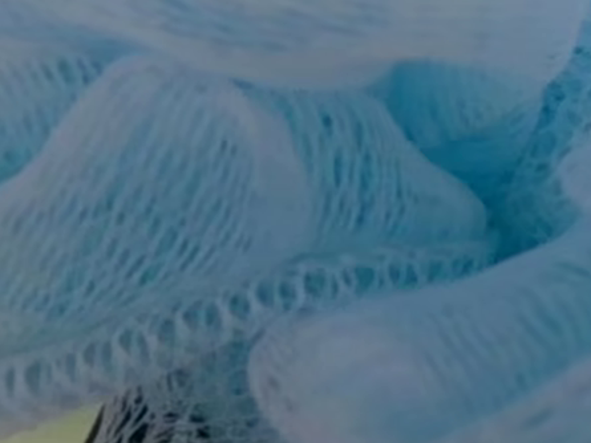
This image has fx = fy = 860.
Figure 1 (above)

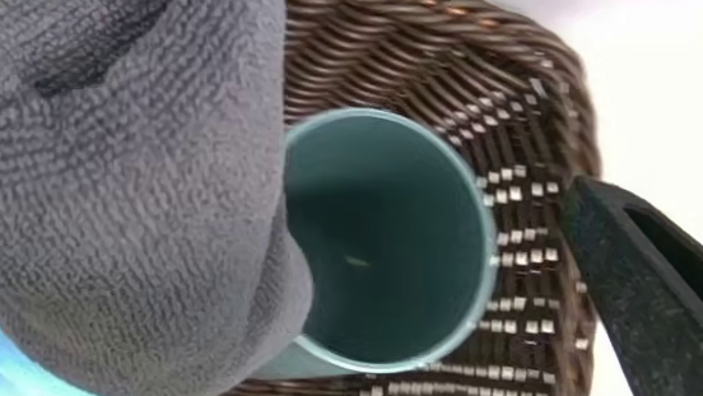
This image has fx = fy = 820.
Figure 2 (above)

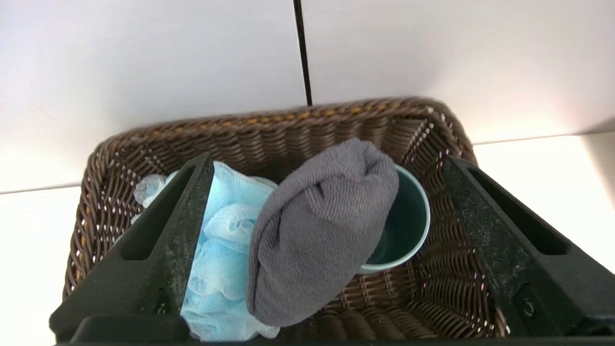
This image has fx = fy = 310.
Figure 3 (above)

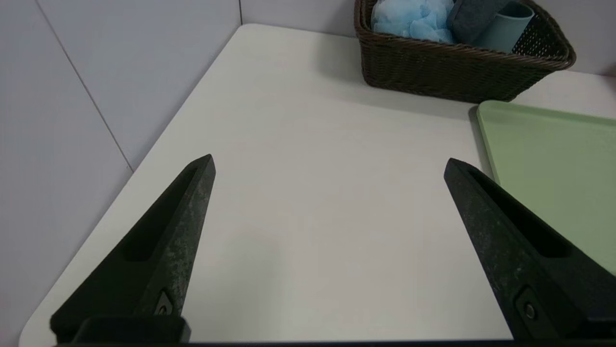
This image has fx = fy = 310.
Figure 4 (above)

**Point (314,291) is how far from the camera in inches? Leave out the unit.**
11.1

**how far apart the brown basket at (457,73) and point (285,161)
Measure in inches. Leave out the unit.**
10.7

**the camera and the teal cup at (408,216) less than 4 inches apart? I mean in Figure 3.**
No.

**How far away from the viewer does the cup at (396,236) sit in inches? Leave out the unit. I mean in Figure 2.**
11.0

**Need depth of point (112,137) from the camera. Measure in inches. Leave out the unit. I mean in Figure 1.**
3.9

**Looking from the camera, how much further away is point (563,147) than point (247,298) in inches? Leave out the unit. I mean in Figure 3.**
6.1

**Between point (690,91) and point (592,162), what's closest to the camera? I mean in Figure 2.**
point (592,162)

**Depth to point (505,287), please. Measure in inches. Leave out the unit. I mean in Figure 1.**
3.5

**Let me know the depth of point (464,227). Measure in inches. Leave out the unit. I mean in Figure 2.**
9.9

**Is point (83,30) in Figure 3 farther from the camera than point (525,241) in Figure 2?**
No.

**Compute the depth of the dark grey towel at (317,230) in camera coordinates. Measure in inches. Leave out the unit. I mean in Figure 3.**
5.7

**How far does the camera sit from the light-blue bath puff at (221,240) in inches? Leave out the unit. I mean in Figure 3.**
8.1

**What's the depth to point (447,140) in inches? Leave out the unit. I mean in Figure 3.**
9.2

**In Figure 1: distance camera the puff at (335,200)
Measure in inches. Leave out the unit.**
3.9

